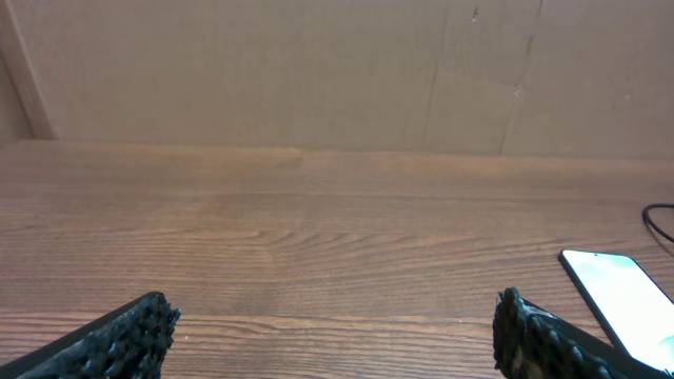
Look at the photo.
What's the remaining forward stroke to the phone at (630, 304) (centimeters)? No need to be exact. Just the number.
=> 17
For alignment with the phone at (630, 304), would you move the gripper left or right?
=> right
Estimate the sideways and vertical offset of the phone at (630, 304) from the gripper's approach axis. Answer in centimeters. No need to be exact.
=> right 27, down 16
